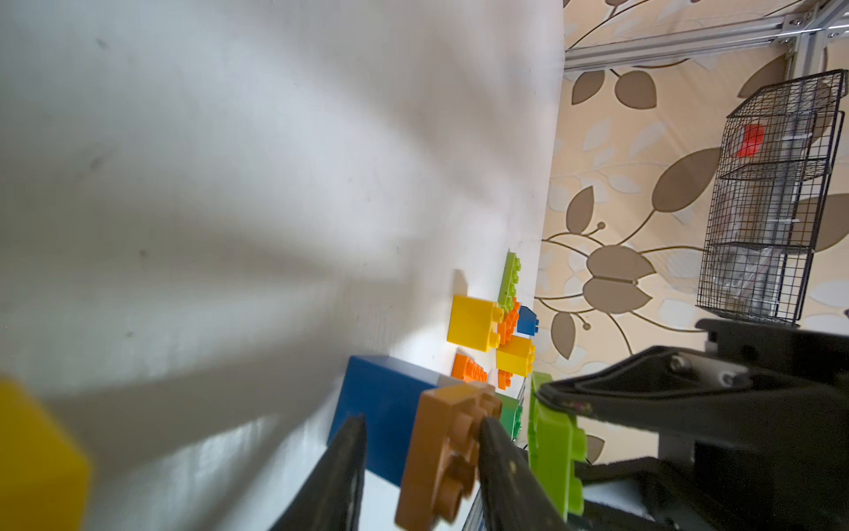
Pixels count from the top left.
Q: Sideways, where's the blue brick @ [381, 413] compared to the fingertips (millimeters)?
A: 15 millimeters to the left
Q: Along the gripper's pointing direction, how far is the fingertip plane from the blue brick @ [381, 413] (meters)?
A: roughly 0.008 meters
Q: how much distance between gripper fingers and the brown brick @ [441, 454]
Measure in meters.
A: roughly 0.022 meters
